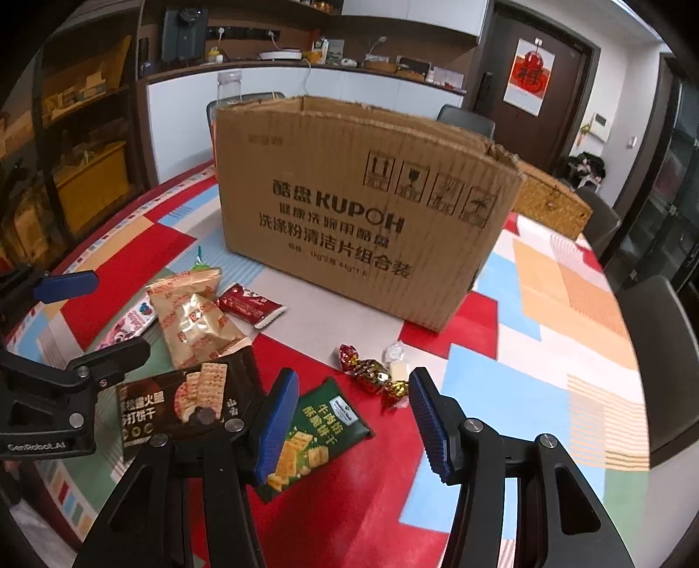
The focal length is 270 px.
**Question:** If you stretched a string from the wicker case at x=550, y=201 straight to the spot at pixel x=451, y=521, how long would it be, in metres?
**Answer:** 0.584

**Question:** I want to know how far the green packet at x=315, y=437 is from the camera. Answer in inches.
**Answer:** 5.9

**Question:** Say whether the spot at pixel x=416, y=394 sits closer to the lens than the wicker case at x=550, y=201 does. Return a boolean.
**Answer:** True

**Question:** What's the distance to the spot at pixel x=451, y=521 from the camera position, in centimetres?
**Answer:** 12.6

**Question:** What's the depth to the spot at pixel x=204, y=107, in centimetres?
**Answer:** 74.2

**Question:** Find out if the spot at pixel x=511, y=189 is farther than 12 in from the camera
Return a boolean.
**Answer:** False

